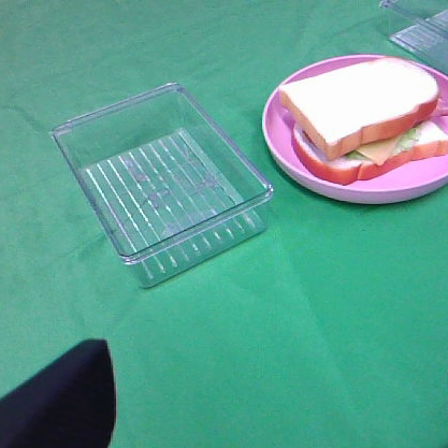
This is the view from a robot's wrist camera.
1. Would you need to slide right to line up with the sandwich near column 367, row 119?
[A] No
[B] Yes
[B] Yes
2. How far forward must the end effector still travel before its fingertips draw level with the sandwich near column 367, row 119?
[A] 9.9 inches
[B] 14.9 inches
[B] 14.9 inches
